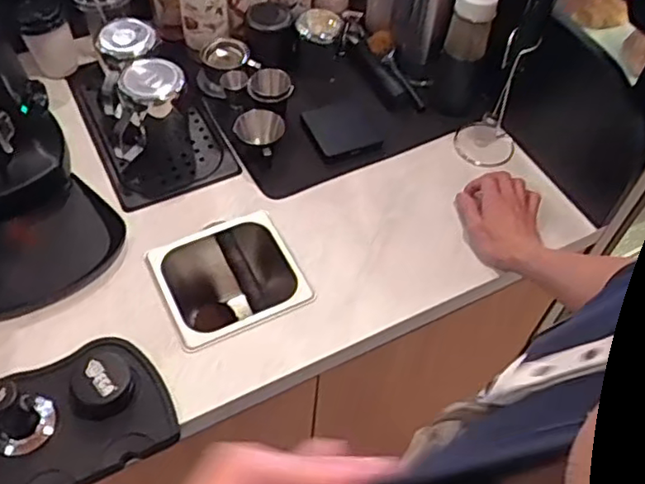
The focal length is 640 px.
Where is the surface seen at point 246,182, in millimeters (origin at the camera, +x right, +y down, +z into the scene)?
(-106, -83, 898)

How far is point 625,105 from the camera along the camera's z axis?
81.9 cm

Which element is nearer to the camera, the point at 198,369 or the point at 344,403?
the point at 198,369

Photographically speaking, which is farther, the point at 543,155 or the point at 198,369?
the point at 543,155

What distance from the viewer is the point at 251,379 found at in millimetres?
728

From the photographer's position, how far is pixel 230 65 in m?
0.976

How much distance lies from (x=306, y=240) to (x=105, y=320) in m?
0.266

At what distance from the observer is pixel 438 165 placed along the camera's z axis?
0.920m

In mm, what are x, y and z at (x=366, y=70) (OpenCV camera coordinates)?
(69, -272, 1019)

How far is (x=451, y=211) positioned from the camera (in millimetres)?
891

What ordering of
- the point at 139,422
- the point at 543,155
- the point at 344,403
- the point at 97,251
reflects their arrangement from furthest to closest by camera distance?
the point at 344,403 > the point at 543,155 > the point at 97,251 > the point at 139,422

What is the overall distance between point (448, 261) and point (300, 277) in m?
0.197

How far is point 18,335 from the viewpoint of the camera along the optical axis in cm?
74.0

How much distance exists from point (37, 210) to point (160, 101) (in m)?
0.217

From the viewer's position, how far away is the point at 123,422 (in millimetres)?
687

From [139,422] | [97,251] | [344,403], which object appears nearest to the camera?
[139,422]

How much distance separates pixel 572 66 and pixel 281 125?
39.4 cm

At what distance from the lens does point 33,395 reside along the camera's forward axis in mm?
700

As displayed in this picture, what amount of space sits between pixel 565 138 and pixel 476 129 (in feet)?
0.422

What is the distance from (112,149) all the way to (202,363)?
362 millimetres

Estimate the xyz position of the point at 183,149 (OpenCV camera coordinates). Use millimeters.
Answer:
(-200, -134, 926)

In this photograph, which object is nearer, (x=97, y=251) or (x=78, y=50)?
(x=97, y=251)

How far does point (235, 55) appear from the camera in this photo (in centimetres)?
97.7
